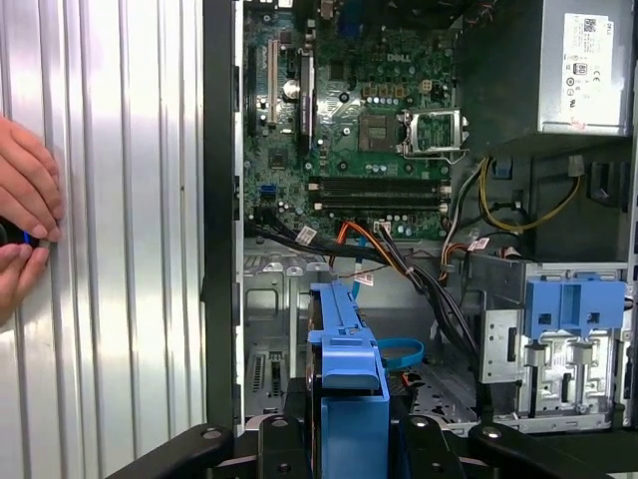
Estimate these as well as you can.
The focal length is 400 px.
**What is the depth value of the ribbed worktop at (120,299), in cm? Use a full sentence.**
From the lens, the ribbed worktop at (120,299) is about 44.2cm away.

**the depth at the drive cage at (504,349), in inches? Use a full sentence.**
The range from the camera to the drive cage at (504,349) is 12.6in.

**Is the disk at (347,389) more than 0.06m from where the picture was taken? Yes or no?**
Yes

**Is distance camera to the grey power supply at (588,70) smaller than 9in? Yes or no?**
No

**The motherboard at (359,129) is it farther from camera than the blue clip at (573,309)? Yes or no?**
Yes

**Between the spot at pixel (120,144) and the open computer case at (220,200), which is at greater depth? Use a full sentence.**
Between the spot at pixel (120,144) and the open computer case at (220,200), the greater distance from the camera belongs to the spot at pixel (120,144).

